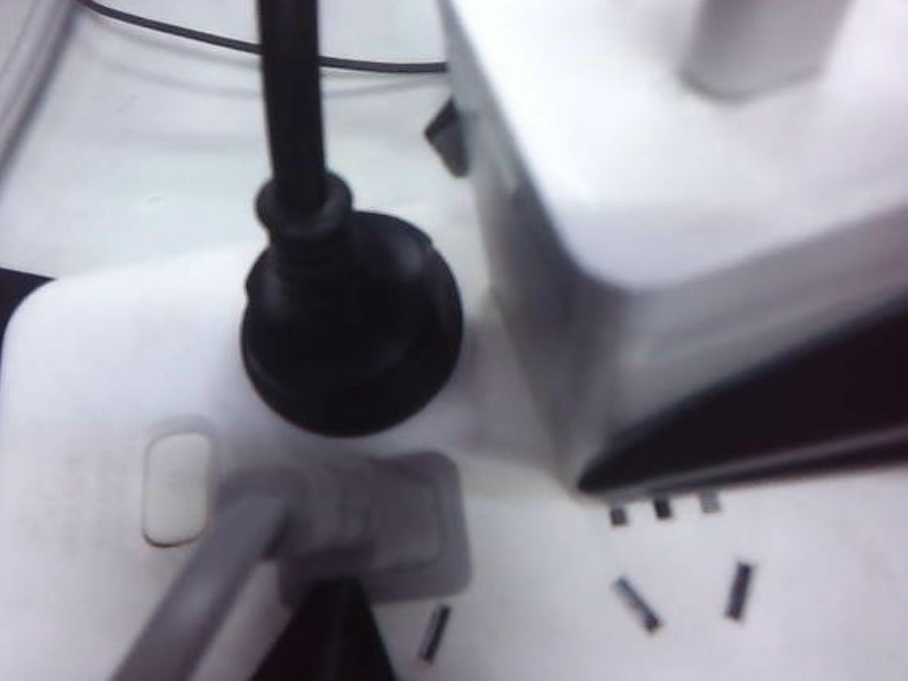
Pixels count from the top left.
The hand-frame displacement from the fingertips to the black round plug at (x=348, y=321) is 1 mm to the right, 27 mm up and 22 mm forward.
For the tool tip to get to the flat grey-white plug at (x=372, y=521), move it 4 mm to the right, 3 mm up and 9 mm forward.
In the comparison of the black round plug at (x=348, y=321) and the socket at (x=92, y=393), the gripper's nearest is the black round plug.
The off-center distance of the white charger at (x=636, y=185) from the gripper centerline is 25 mm to the right.
